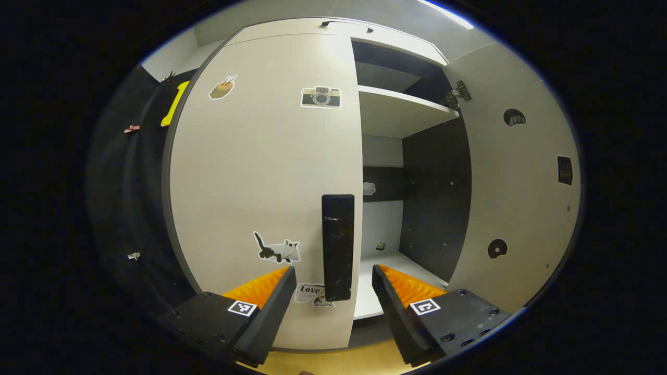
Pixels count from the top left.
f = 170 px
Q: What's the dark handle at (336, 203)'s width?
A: 2.9 centimetres.
